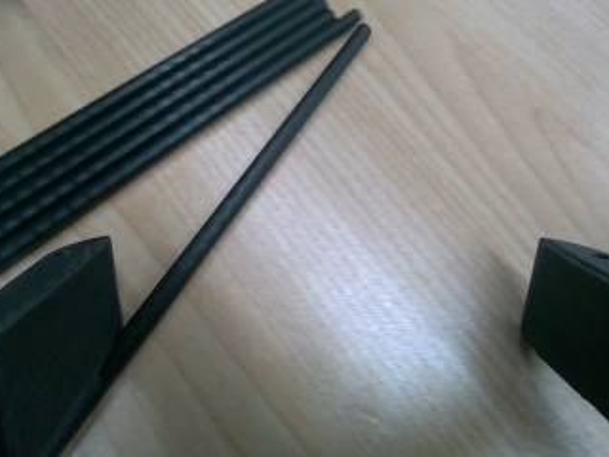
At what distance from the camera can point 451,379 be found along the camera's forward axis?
92 millimetres

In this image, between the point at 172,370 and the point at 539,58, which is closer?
the point at 172,370

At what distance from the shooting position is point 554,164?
4.38 inches

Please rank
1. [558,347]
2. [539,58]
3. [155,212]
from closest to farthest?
[558,347], [155,212], [539,58]

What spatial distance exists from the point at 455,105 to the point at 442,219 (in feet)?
0.113

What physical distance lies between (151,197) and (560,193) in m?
0.104

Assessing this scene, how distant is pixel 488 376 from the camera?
9.3cm

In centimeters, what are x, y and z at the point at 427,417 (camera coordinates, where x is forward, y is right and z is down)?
(8.9, 2.6, 4.0)

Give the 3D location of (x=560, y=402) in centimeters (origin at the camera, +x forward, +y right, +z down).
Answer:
(9.2, 5.5, 3.8)

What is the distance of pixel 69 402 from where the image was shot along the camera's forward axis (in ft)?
0.216

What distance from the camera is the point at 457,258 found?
101 millimetres

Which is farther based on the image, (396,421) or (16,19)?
(16,19)

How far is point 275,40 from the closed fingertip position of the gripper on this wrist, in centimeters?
6.3

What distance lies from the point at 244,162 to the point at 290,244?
2.5cm

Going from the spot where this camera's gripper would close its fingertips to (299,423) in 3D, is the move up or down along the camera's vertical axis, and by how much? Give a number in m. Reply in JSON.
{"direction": "down", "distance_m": 0.033}

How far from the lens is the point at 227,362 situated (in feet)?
0.298

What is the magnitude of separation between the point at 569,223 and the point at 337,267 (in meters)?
0.059

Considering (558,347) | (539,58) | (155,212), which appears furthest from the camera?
(539,58)

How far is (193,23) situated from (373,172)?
0.232 feet

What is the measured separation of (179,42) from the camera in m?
0.119

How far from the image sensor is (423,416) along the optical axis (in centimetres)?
8.9

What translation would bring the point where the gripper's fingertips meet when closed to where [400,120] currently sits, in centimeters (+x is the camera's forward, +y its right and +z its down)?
(0.1, 2.3, -3.8)

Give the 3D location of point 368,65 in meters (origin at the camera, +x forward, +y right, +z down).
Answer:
(0.119, 0.018, -0.047)

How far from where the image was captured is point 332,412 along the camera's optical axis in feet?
0.290

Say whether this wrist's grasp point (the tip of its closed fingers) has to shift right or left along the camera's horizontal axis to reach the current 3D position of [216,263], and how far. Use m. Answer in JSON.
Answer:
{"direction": "left", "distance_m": 0.024}

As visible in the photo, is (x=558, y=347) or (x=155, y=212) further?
(x=155, y=212)

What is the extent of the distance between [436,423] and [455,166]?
0.204 ft
